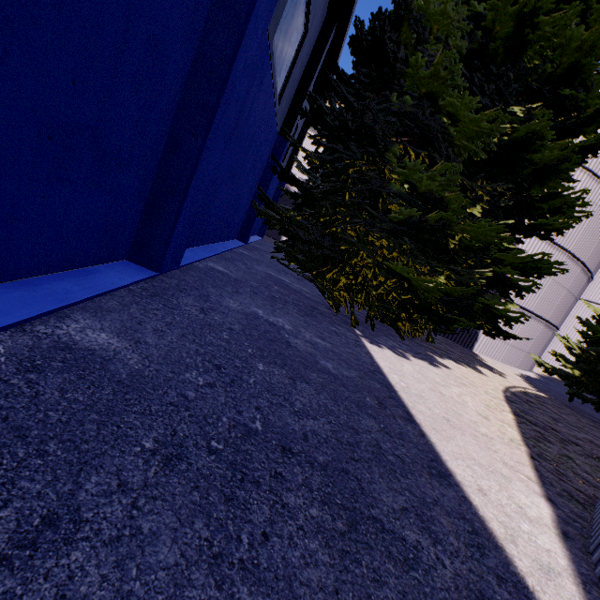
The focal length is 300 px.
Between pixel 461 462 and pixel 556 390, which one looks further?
pixel 556 390

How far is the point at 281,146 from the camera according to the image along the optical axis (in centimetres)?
1346

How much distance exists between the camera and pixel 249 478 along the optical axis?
1.86 m

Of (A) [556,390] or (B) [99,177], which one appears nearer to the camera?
(B) [99,177]

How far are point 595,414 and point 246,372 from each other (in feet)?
51.5

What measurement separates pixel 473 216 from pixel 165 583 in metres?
9.53

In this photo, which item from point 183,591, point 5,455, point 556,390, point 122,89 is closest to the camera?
point 183,591

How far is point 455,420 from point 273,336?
9.67 ft

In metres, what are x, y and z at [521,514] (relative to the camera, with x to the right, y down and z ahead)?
(2.09, 2.02, 2.83)

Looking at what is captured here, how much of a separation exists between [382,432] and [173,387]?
2117 millimetres

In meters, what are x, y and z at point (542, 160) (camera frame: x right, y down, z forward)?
(6.28, -3.61, 7.77)

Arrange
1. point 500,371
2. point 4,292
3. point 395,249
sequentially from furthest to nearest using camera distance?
point 500,371 > point 395,249 > point 4,292

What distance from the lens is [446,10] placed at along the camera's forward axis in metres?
5.51

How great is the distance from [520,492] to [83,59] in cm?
581

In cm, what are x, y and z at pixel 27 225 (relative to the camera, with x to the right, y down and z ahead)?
(-234, -64, 258)

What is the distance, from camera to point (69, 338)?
7.75 feet

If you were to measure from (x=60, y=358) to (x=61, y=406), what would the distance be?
1.65 ft

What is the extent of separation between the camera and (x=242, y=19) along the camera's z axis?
393 centimetres

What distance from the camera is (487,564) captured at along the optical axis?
6.73ft

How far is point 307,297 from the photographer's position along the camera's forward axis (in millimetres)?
8523

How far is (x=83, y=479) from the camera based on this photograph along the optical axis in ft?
4.73

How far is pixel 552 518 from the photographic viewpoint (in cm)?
300
